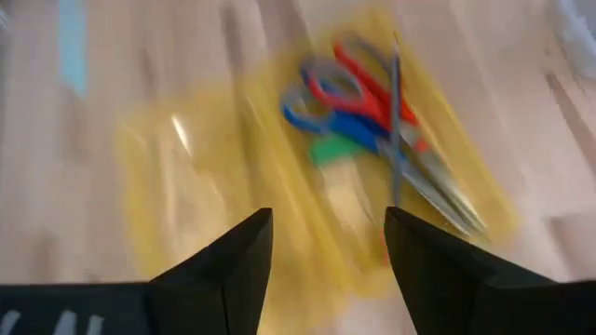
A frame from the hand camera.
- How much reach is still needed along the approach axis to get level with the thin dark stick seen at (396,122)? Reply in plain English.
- The forward offset of the thin dark stick seen at (396,122) from the gripper's fingertips along the gripper's pointing direction is 0.156 m.
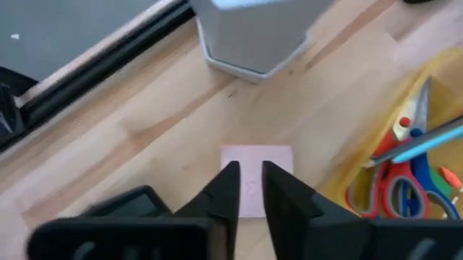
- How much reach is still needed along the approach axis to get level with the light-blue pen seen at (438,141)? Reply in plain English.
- The forward offset of the light-blue pen seen at (438,141) from the gripper's fingertips along the gripper's pointing direction is 0.125 m.
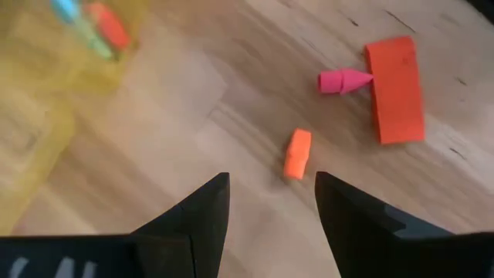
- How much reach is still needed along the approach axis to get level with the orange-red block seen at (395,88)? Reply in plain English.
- The forward offset of the orange-red block seen at (395,88) from the gripper's fingertips along the gripper's pointing direction is 0.027 m.
